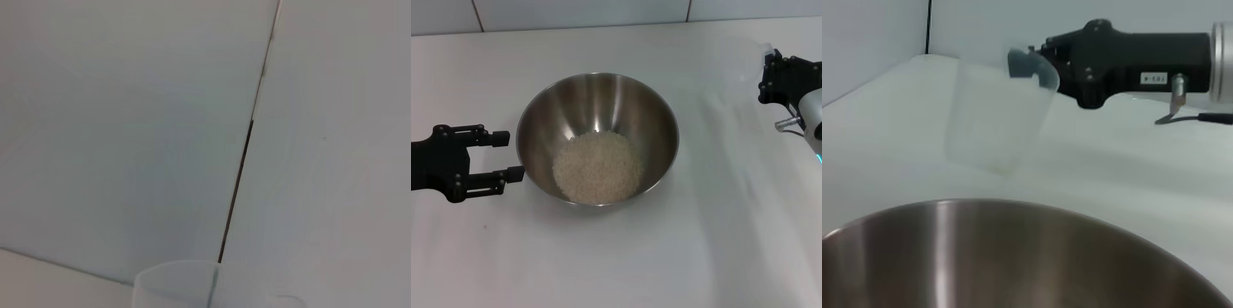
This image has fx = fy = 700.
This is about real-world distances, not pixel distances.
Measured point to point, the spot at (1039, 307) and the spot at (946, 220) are 2.9in apart.
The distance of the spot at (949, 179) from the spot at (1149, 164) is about 8.0in.
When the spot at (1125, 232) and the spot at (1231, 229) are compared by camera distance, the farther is the spot at (1231, 229).
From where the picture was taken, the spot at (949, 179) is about 24.3in away.
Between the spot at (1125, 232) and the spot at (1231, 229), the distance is 8.8in.
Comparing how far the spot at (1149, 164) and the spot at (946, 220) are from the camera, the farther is the spot at (1149, 164).
